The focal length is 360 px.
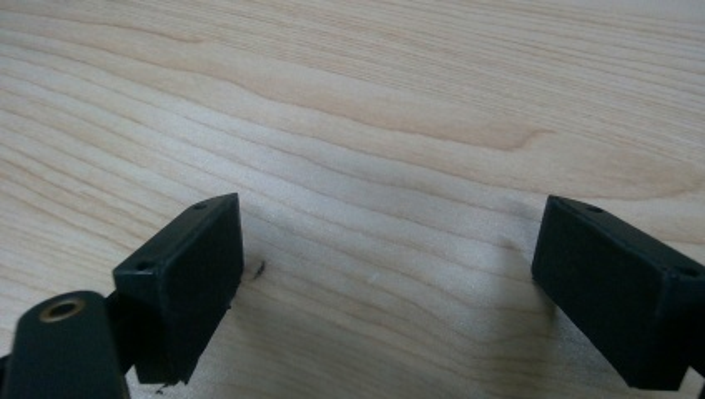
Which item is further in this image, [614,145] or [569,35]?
[569,35]

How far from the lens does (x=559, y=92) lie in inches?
5.13

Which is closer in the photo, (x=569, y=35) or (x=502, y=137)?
(x=502, y=137)

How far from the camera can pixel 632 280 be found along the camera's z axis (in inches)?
2.46

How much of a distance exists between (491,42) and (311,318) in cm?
12.3

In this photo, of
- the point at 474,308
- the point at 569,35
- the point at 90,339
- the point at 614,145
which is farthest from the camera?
the point at 569,35

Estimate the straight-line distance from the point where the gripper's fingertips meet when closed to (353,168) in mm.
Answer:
19

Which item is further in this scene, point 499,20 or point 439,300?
point 499,20

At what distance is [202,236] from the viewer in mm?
72

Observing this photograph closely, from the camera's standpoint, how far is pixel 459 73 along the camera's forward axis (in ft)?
0.443

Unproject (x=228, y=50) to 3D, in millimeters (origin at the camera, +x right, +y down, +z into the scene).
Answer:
(-49, -59, 142)

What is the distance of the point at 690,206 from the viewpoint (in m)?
0.110

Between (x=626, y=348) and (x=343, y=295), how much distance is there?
0.064 metres

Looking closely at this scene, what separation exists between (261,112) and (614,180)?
0.391 feet

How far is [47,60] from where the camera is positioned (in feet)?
0.466

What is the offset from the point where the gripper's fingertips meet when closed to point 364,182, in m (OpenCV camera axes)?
(-0.005, -0.012, 0.004)

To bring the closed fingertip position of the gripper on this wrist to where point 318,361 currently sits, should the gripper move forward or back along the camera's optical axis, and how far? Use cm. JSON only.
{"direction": "back", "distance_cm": 1.7}

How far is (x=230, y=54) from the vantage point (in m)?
0.142

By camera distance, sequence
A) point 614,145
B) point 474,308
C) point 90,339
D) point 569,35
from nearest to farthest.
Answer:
1. point 90,339
2. point 474,308
3. point 614,145
4. point 569,35

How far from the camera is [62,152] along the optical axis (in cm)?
12.4

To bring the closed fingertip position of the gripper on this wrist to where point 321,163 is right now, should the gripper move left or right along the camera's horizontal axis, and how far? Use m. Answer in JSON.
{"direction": "left", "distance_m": 0.019}

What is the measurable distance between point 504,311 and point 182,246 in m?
0.083

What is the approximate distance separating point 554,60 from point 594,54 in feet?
0.054

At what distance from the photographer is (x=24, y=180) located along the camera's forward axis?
0.390 feet

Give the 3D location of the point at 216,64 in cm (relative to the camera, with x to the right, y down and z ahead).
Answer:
(-5.2, -5.2, 14.0)

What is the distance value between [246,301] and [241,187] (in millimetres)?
37

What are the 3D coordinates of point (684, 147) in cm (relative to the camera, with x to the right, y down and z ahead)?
(11.0, -1.7, 11.9)
